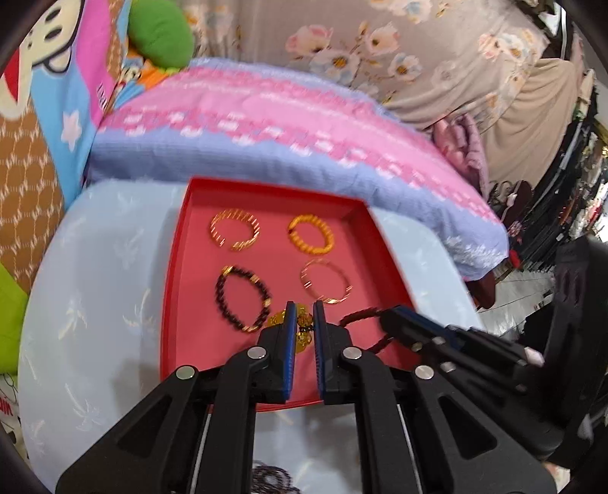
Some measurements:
Query: Which one's further back, point 411,349 or point 113,186? Tell me briefly.
Result: Of the pair point 411,349 and point 113,186, the one farther out is point 113,186.
Query: So which is further, point 266,266 or point 235,160? Tell me briefly.
Result: Between point 266,266 and point 235,160, the greater distance from the camera belongs to point 235,160.
Query: I want to know how far point 278,249 is from the camera. Roughly is fine. Tell me briefly.
Result: Point 278,249 sits 28 cm from the camera.
Query: Point 377,272 or point 141,377: which one is farther away from the camera? Tell me briefly.
Result: For point 377,272 versus point 141,377, the deeper object is point 377,272.
